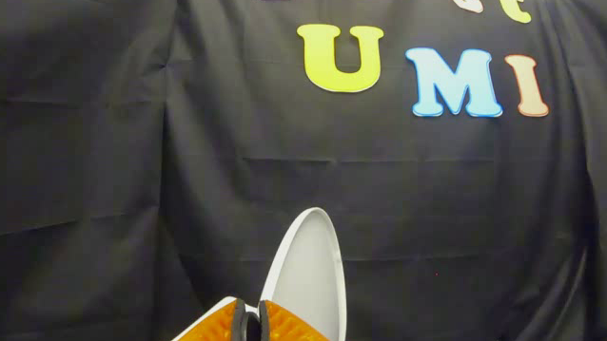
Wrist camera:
Distance from camera to the point at <391, 115> minus distance to the point at <117, 158>: what is it? Reply in plain English.
By about 12.2 inches.
From the point at <117, 158>, how far is the point at <405, 155>? Reply in plain English.
I get 38.0 inches.
What's the range from the camera to the point at <405, 155>? Reply in plain English.
43.2 inches, roughly.
Please tell me whether the point at <224, 245> or the point at <0, 188> is farther from the camera. Reply in plain English.
That would be the point at <224, 245>.
How far back from the lens is the point at <293, 150>? Reply in plain English.
43.1 inches or so.
What is the true 3D distance from the point at <307, 95> to the point at <293, 150>? Reply in plain English.
That's roughly 9.5 inches.
Depth estimate for the point at <307, 95>, please. Reply in plain English.
It's roughly 43.9 inches from the lens.
Say how far the point at <391, 115> is from the point at <224, 245>. Reply in plain English.
Straight line: 32.0 inches.
